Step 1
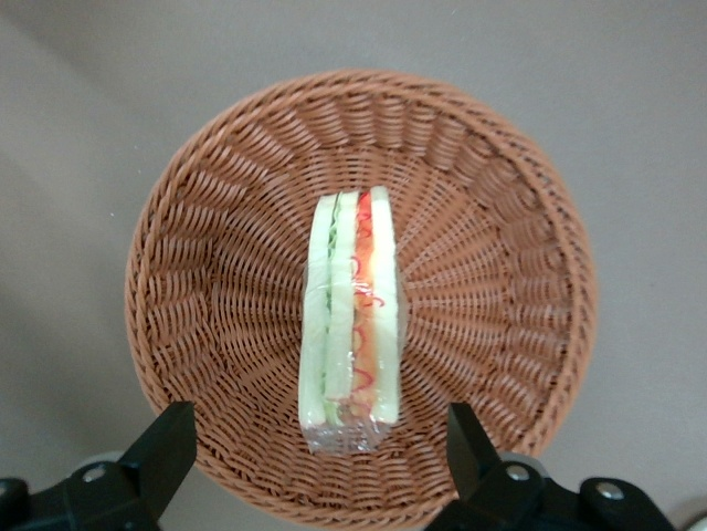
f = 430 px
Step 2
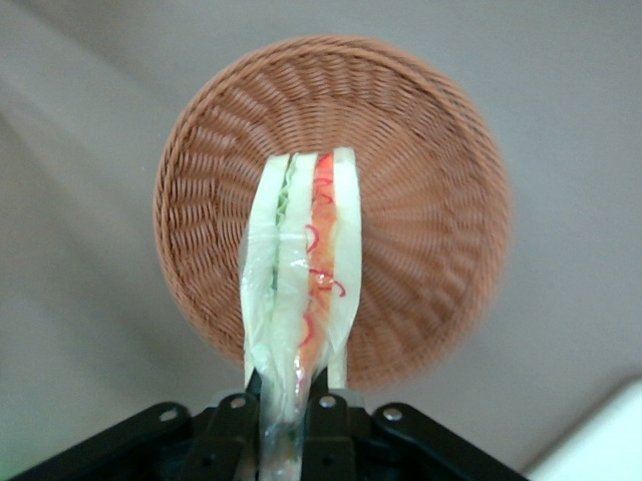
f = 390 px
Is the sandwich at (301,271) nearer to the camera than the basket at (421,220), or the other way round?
the sandwich
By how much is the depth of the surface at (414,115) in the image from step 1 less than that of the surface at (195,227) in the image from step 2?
10.1cm
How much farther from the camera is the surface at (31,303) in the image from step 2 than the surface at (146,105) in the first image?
12.7cm
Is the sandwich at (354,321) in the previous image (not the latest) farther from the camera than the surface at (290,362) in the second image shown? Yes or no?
yes
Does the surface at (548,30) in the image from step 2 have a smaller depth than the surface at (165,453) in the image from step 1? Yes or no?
no
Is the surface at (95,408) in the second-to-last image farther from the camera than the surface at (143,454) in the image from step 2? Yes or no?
yes
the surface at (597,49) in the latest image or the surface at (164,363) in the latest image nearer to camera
the surface at (597,49) in the latest image
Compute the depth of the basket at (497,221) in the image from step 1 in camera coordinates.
29.4cm
